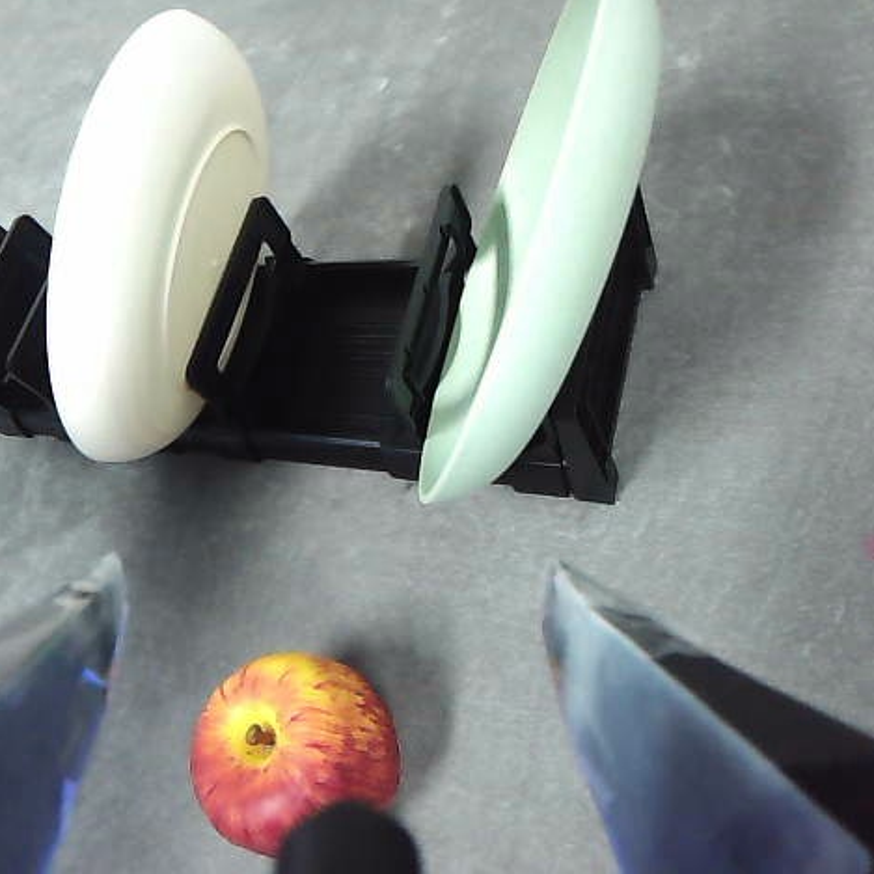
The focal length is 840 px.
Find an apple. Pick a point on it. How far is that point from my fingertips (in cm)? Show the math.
Where the fingertips would meet: pixel (334, 586), depth ≈ 13.4 cm
Apple: pixel (291, 746), depth ≈ 28.6 cm
Ahead = object depth - fingertip depth = 28.6 - 13.4 = 15.2 cm
Right of the fingertips ≈ -1.5 cm
Down from the fingertips ≈ 8.4 cm
Total distance = √(ahead² + right² + down²) = √(15.2² + (-1.5)² + 8.4²) = 17.4 cm
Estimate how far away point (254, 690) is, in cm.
30.4
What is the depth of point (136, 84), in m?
0.295
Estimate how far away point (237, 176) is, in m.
0.377
